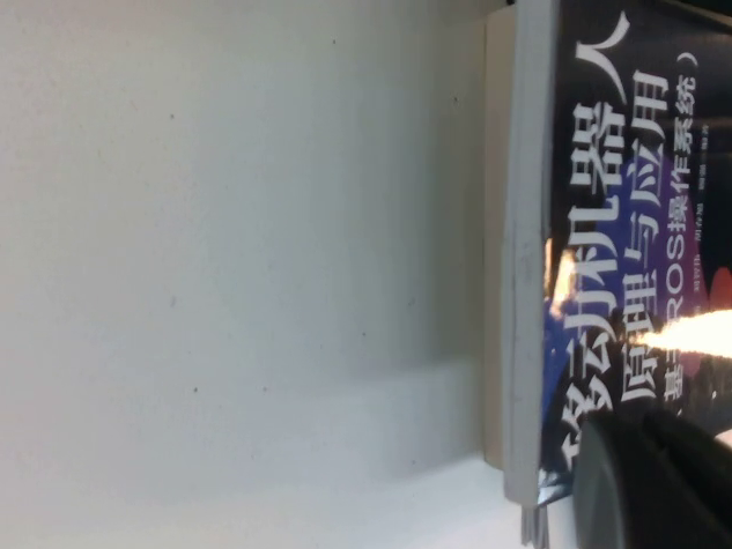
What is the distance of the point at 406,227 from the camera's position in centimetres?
25.2

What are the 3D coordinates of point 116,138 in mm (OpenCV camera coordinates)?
(-64, -35, 183)

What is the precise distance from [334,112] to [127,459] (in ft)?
0.40

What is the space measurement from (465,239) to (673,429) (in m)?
0.17

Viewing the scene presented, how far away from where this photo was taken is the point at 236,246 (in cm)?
20.6

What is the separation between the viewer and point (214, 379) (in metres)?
0.20

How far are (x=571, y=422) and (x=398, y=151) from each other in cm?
11.2

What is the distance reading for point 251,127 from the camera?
209mm

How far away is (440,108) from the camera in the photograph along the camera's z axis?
0.26 metres

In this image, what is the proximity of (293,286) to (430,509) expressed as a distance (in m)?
0.11

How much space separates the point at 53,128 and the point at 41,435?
0.07m

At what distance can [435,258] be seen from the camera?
0.26 metres

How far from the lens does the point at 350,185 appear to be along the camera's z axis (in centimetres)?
23.5

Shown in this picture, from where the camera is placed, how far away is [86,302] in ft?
0.58

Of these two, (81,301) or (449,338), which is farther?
(449,338)

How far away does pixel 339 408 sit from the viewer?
23.3 cm

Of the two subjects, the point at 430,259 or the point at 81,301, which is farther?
the point at 430,259

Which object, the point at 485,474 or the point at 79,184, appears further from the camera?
the point at 485,474

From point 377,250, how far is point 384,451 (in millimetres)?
71

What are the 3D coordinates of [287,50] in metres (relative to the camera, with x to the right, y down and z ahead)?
(-0.024, -0.069, 0.217)

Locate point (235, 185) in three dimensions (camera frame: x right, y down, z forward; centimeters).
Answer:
(-3.8, -2.6, 20.5)
